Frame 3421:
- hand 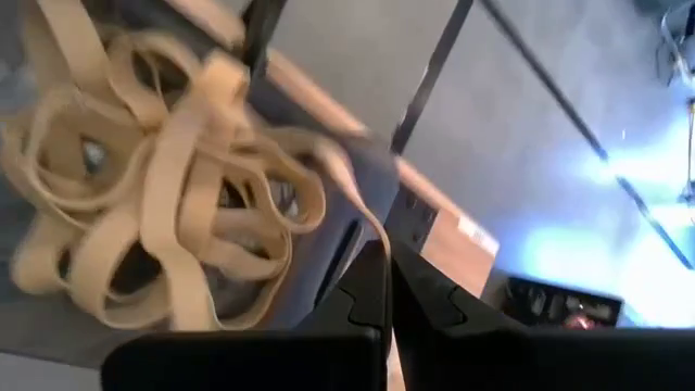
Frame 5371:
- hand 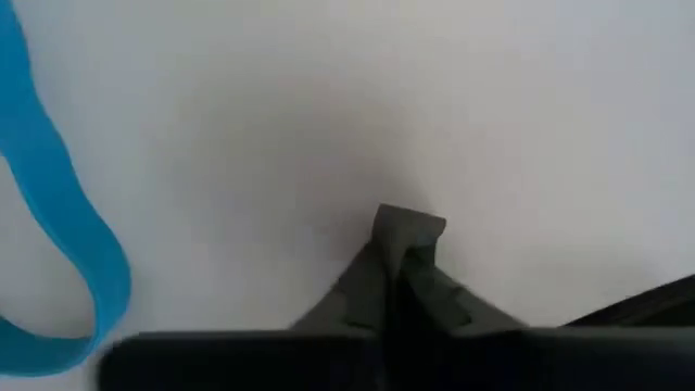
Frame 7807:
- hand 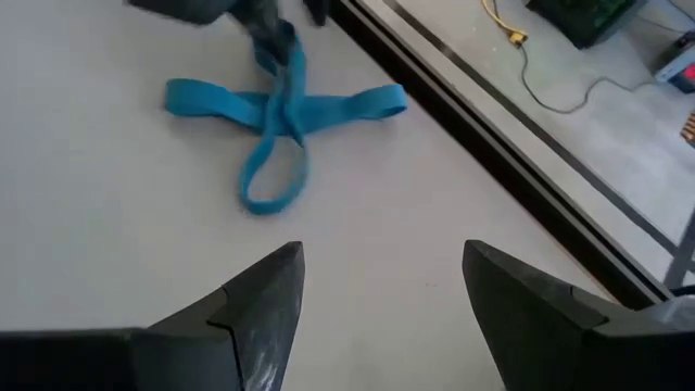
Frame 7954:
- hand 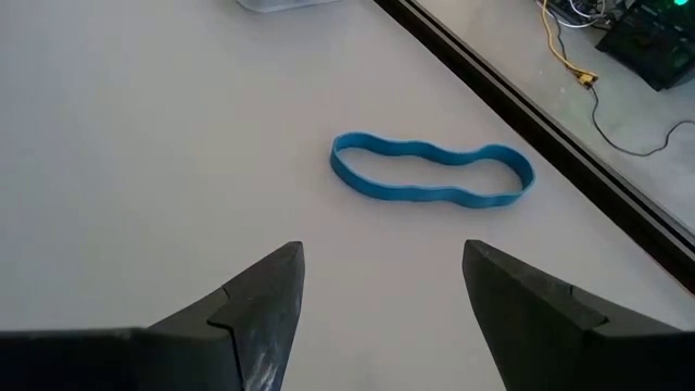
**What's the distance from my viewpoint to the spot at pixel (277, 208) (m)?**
0.234 m

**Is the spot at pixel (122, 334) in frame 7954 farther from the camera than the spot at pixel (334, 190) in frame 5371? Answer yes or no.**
no

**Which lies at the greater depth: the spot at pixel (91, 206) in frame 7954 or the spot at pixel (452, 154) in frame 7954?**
the spot at pixel (452, 154) in frame 7954

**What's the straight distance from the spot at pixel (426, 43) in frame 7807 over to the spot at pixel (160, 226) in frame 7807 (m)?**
1.849 m

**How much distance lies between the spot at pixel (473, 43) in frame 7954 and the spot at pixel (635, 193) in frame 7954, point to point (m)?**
1.983 m

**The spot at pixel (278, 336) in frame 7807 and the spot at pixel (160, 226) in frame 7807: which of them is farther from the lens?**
the spot at pixel (160, 226) in frame 7807

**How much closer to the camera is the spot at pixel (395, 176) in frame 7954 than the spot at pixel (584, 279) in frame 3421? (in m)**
1.803 m

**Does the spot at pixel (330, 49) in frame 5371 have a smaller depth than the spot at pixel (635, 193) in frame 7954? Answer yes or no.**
yes

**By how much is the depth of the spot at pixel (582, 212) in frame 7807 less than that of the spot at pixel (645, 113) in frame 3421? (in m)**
2.186 m

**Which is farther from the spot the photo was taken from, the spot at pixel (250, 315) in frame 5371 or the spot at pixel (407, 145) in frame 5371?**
the spot at pixel (250, 315) in frame 5371

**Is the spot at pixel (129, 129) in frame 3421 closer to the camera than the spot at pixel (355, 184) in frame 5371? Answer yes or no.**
no

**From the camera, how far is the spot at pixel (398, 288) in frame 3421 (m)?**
0.085 m

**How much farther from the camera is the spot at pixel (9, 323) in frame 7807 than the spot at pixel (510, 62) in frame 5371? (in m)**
0.066 m

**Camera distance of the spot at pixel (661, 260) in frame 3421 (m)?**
2.638 m

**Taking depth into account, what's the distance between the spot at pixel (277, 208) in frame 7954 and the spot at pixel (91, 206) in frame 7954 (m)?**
0.111 m

